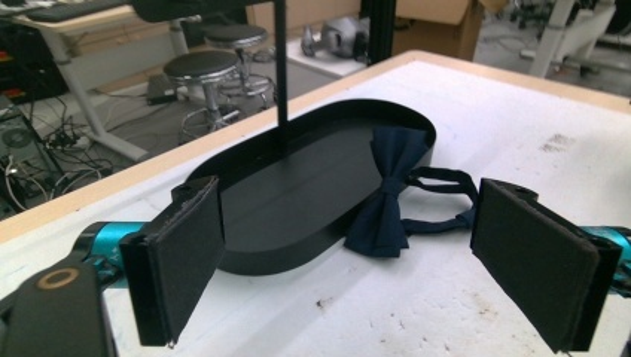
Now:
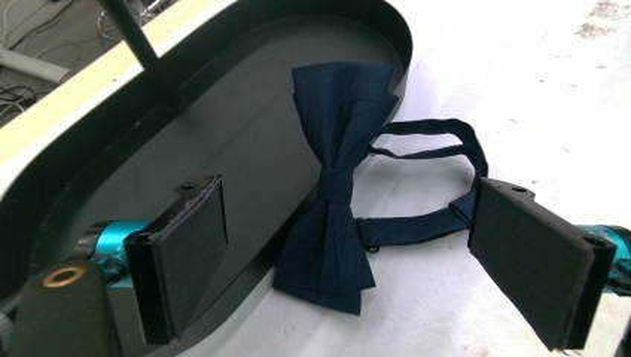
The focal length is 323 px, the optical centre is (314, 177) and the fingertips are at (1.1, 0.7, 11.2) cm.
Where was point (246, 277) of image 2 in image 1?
[323, 236]
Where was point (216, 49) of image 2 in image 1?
[313, 127]
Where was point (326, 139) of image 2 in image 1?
[388, 161]
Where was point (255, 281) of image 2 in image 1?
[330, 242]
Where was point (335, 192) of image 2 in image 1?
[391, 188]
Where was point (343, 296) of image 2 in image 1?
[389, 247]
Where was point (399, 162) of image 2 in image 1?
[426, 196]
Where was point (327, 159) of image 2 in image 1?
[388, 171]
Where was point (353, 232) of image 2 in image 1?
[399, 214]
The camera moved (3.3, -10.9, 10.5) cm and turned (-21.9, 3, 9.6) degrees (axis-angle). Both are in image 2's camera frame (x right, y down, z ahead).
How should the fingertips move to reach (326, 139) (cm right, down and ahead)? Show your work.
Match in image 1: (388, 161)
Lens distortion: small
Without the rotation = (388, 161) rotated by (21.9, -3, -9.6) degrees = (362, 17)
Disparity in y = 17 - 139 = -122 px
Pixels from centre = 17 - 177 = -160 px
Depth = (focal length · move down - pixels from centre · move ahead) / disparity = (323 · (-10.9) - (-160) · 10.5) / (-122) = (-3520.7 - (-1680)) / (-122) = -1840.7 / (-122) = 15.1 cm
Right of the camera = (x - centre x) · depth / focal length = (326 - 314) · 15.1 / 323 = 0.6 cm
Down from the camera = (y - centre y) · depth / focal length = (139 - 177) · 15.1 / 323 = -1.8 cm
Offset = (right, down, depth) - fingertips = (0.6, -1.8, 15.1) - (1.1, 0.7, 11.2) = (-0.5, -2.5, 3.9) cm
Between the fingers? no
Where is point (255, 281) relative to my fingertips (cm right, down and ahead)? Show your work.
Match in image 1: (330, 242)
Lens distortion: small
Without the rotation = (330, 242) rotated by (21.9, -3, -9.6) degrees = (313, 115)
Disparity in y = 115 - 281 = -166 px
Pixels from centre = 115 - 177 = -62 px
Depth = (focal length · move down - pixels from centre · move ahead) / disparity = (323 · (-10.9) - (-62) · 10.5) / (-166) = (-3520.7 - (-651)) / (-166) = -2869.7 / (-166) = 17.3 cm
Right of the camera = (x - centre x) · depth / focal length = (255 - 314) · 17.3 / 323 = -3.2 cm
Down from the camera = (y - centre y) · depth / focal length = (281 - 177) · 17.3 / 323 = 5.6 cm
Offset = (right, down, depth) - fingertips = (-3.2, 5.6, 17.3) - (1.1, 0.7, 11.2) = (-4.3, 4.9, 6.1) cm
Between the fingers? no
